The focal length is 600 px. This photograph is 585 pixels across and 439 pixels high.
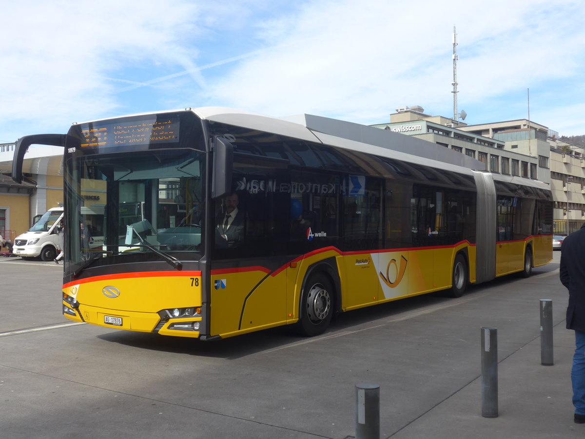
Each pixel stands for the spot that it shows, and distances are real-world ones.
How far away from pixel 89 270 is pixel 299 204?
2993 mm

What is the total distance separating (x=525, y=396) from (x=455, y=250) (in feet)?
27.5

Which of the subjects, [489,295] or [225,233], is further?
[489,295]

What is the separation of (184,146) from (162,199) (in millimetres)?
698

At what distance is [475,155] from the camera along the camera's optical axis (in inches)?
2985

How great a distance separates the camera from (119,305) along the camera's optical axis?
7.55 metres

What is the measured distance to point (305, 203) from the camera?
8.82m

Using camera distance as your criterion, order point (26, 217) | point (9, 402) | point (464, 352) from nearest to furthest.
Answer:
point (9, 402) < point (464, 352) < point (26, 217)

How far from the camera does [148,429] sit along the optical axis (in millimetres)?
4996

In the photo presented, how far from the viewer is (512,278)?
64.5ft

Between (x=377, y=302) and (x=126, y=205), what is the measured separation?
17.1 ft

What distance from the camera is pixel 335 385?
6.42 meters

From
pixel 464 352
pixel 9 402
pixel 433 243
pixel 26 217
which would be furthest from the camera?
pixel 26 217

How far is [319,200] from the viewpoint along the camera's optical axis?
9.12 m

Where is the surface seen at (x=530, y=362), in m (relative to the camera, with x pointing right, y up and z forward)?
(2.99, -1.79, 7.57)

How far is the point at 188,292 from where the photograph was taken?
7.11m

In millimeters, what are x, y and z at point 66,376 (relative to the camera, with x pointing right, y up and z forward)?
(-2514, -1749, 6691)

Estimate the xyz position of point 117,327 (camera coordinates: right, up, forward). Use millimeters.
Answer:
(-2208, -1354, 7578)

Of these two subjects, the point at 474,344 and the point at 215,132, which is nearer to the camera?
the point at 215,132

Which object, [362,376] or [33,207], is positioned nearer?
[362,376]

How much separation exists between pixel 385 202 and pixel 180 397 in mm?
6263

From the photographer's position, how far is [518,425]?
17.0 feet

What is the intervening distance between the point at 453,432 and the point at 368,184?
6017 millimetres
